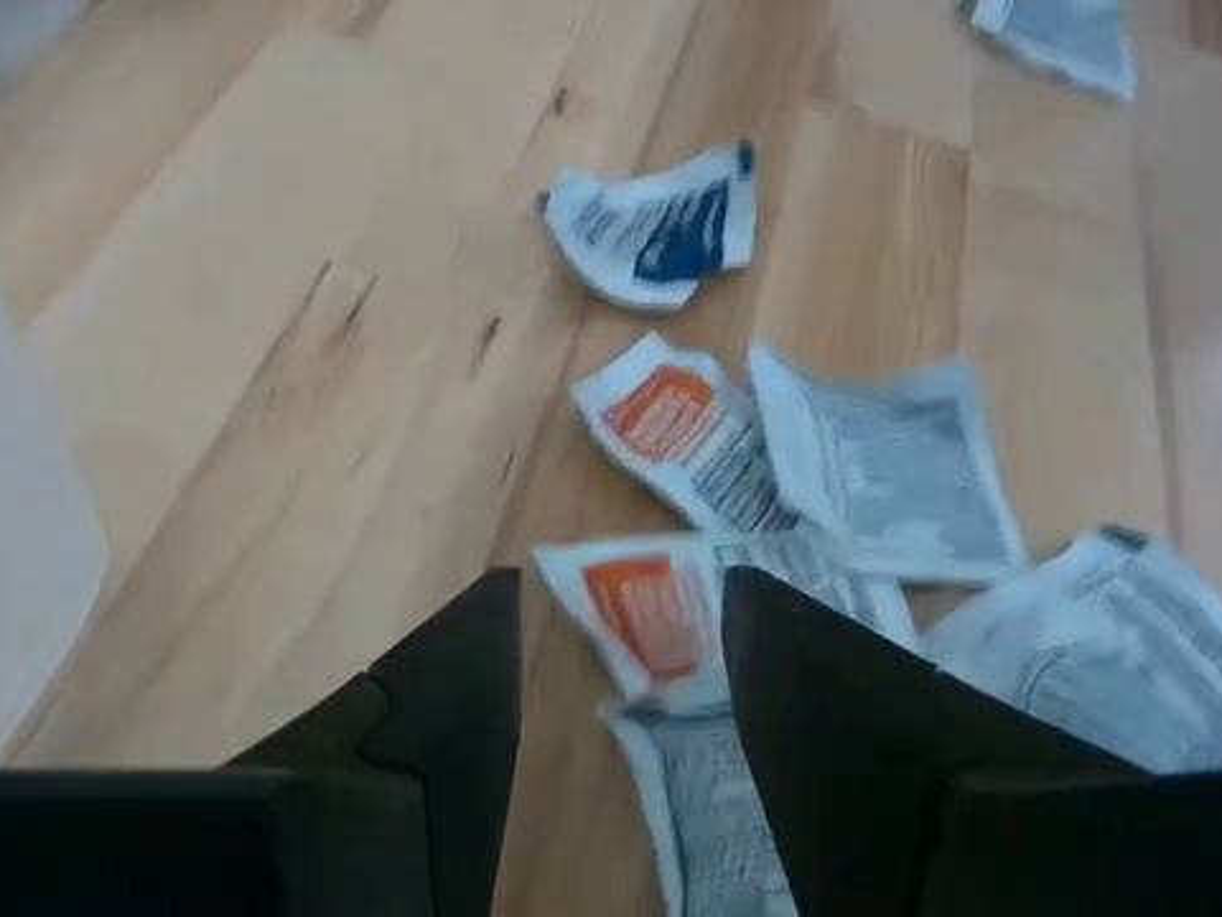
If a tool sweeps the white packet at (879, 449) leftward in the camera image, does the white packet at (879, 449) get closer to the orange-printed packet at (668, 416)? Return JSON.
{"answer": "yes"}

If the robot was trying to centre the white packet at (879, 449), did its aim overshoot to the left? Return JSON.
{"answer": "yes"}

